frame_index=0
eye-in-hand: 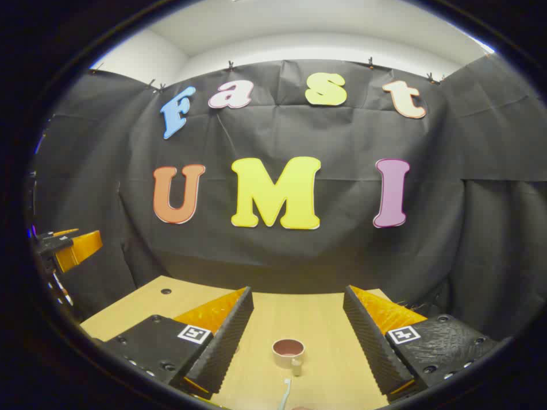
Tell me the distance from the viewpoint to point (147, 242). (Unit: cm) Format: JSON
{"value_cm": 86.6}
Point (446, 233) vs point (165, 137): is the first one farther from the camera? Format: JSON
{"value": false}
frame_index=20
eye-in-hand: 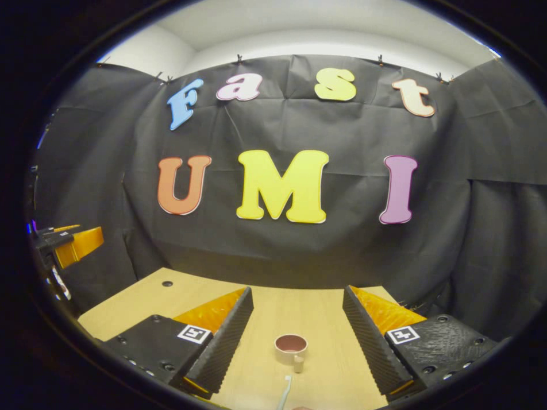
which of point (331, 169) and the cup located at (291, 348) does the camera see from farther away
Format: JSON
{"value": "point (331, 169)"}
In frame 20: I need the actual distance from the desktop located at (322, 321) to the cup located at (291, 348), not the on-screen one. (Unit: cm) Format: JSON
{"value_cm": 22.0}
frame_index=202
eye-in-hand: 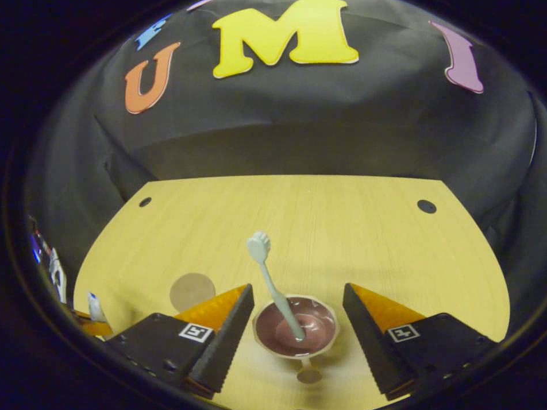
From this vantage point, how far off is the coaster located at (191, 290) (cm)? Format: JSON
{"value_cm": 27.9}
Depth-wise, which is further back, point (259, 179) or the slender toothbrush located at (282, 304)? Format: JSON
{"value": "point (259, 179)"}
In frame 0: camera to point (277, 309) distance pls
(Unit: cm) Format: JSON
{"value_cm": 65.2}
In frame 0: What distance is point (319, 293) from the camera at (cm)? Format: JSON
{"value_cm": 78.5}
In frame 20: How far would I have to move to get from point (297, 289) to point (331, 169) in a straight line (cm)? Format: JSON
{"value_cm": 64.0}
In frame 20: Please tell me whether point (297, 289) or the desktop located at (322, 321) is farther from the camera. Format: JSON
{"value": "point (297, 289)"}
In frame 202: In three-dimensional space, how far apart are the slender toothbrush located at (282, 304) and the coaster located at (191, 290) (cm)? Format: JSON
{"value_cm": 21.9}
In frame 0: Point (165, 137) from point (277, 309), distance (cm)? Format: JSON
{"value_cm": 116.3}
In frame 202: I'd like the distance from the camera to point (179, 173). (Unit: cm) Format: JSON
{"value_cm": 63.9}
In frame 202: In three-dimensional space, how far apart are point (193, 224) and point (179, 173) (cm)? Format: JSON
{"value_cm": 32.2}
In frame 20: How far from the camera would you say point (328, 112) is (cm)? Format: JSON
{"value_cm": 74.6}
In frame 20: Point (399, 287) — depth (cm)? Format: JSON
{"value_cm": 67.6}
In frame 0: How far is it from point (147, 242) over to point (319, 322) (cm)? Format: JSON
{"value_cm": 98.4}
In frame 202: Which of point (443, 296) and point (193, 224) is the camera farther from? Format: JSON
{"value": "point (193, 224)"}
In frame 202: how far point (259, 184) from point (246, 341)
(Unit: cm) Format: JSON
{"value_cm": 45.4}
